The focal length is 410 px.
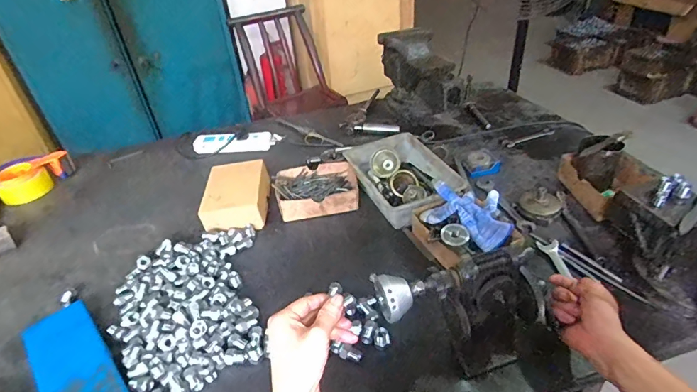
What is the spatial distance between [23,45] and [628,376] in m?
2.59

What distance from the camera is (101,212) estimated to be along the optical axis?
90.0cm

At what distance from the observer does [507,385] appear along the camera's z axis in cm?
54.4

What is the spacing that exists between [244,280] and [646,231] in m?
0.67

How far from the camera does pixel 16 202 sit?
0.99 meters

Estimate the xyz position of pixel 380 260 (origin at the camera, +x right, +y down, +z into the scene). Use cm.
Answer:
(5.9, 12.0, 76.1)

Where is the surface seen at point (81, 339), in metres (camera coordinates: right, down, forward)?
(-0.403, 0.217, 0.613)

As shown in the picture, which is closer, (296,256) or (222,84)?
(296,256)

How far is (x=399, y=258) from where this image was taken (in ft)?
2.49

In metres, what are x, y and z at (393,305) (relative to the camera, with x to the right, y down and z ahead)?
(0.049, 0.119, 0.442)

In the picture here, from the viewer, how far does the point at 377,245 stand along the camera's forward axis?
2.565 feet

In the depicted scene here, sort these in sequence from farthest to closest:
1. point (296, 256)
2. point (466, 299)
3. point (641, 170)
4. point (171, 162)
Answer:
point (171, 162)
point (641, 170)
point (296, 256)
point (466, 299)

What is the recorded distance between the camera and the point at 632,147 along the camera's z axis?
7.576ft

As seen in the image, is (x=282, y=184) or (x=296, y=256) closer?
(x=296, y=256)

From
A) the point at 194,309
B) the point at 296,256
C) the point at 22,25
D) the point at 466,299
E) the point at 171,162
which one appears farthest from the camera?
the point at 22,25

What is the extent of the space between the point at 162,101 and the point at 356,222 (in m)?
1.80

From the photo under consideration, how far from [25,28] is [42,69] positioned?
0.649 feet

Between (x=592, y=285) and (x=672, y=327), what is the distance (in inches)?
8.56

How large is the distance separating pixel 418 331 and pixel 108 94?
2181 mm

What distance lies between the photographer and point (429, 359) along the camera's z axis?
571mm

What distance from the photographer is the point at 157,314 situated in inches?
24.49

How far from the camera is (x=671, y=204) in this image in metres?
0.63

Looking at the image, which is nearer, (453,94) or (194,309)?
(194,309)
